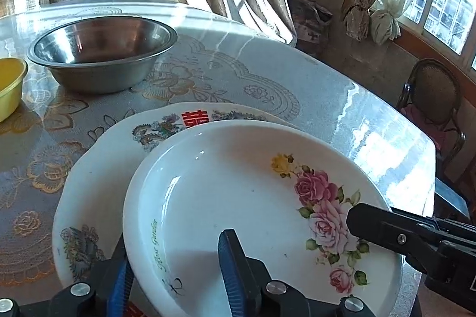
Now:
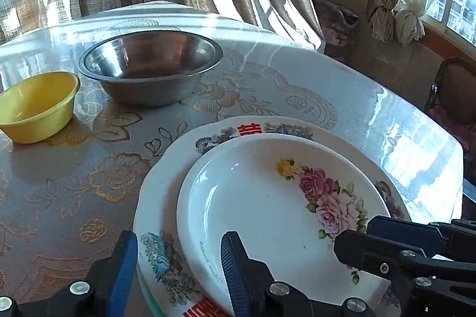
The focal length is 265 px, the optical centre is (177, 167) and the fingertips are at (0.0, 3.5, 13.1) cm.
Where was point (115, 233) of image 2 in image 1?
[48, 226]
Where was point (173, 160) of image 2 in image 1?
[106, 148]
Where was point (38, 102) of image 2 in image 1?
out of view
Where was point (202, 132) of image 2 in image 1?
[141, 118]
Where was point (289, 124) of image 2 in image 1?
[240, 111]
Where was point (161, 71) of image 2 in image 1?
[112, 57]
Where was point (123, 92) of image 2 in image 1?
[71, 78]
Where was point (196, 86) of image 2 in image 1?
[149, 72]
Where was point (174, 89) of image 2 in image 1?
[123, 75]
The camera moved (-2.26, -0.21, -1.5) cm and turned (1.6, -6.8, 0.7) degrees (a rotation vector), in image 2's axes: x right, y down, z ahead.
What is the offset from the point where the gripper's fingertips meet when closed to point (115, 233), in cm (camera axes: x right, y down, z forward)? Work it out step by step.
In image 1: (48, 226)
Lens distortion: too large to triangulate
Depth by eye ~ 18.4 cm
Right of the camera ~ -4.5 cm
Down from the camera ~ 4.8 cm
Offset = (right, down, depth) - fingertips = (-4.5, 4.8, 18.4) - (0.0, 3.5, 13.1) = (-4.5, 1.3, 5.3) cm
Between the fingers? no
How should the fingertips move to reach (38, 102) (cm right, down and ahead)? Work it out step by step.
In image 1: out of view, so can't triangulate
Depth by eye ~ 29.6 cm
Right of the camera ~ -17.6 cm
Down from the camera ~ -8.3 cm
Offset = (right, down, depth) - fingertips = (-17.6, -8.3, 29.6) - (0.0, 3.5, 13.1) = (-17.6, -11.8, 16.5) cm
Between the fingers? no
